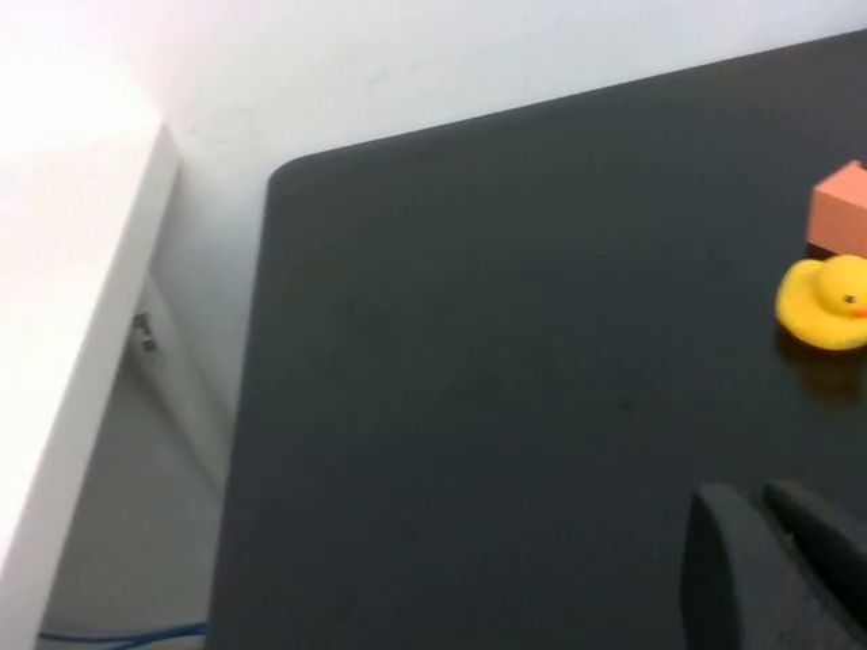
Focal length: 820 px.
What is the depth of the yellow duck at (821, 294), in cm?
40.5
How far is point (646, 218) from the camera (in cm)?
51.7
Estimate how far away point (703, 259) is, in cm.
47.4
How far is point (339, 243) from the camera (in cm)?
56.7
